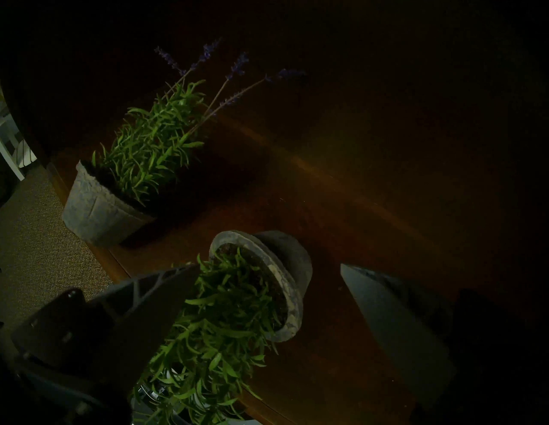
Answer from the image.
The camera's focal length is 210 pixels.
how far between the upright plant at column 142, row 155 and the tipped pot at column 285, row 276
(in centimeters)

The distance is about 16.6 centimeters.

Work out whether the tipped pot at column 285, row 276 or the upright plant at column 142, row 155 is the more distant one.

The upright plant is further away.

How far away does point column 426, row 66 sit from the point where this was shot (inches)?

I'd estimate 6.2 inches.

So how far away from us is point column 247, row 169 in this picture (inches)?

About 12.4 inches from the camera.

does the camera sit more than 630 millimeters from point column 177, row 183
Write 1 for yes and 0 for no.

0

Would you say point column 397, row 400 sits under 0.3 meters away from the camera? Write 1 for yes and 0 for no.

1

